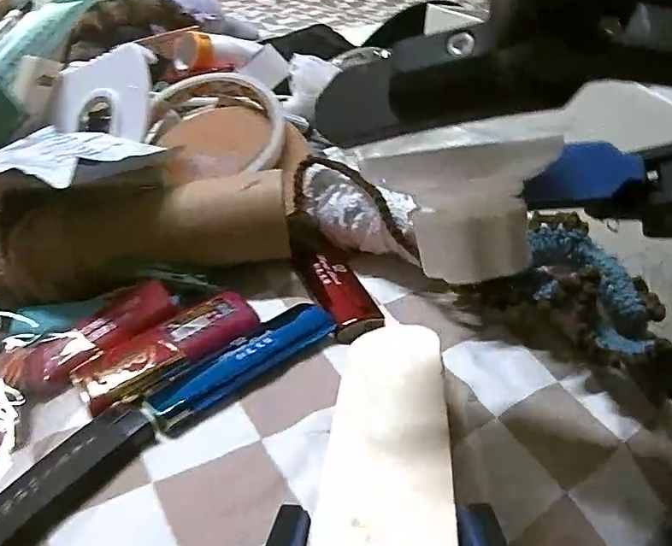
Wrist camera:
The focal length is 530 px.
So how much further back is the spot at pixel <356, 249> than the spot at pixel <501, 90>, then? (Unit: cm) Round it. The spot at pixel <356, 249> is farther by 17 cm.
Next: depth of the spot at pixel <253, 353> minus depth of the spot at pixel <553, 10>. (Unit: cm) Round it. Approximately 12 cm.
Which one is less deep in the scene, the spot at pixel <40, 523> or the spot at pixel <266, 409>? The spot at pixel <40, 523> is closer to the camera.
Find the real distance, not the image one, between the spot at pixel <356, 249> and the spot at pixel <266, 409>. (Unit: cm) Round it. ~10 cm
How far does the spot at pixel <629, 477> lie from the point of view of this shot? (Unit: cm) Round it. About 16 cm.
The spot at pixel <501, 90> and the spot at pixel <253, 353>: distance? (Unit: cm) Round it. Estimated: 13 cm.
Please compute the straight-line distance between the spot at pixel <629, 477> and the spot at pixel <40, 523>. (Unit: cm) Round it. Looks like 20 cm.
